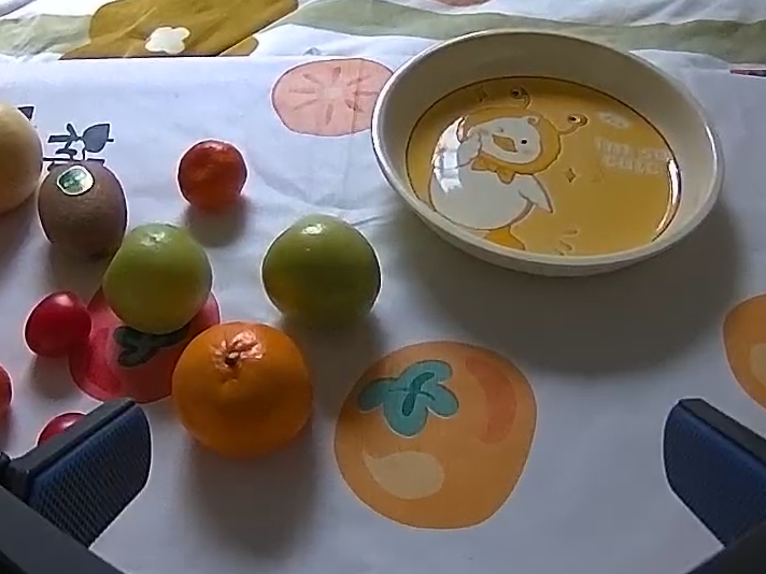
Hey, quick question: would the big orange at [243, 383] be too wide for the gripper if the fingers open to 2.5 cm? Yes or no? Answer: Yes
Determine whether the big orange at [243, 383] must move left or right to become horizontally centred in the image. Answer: Right
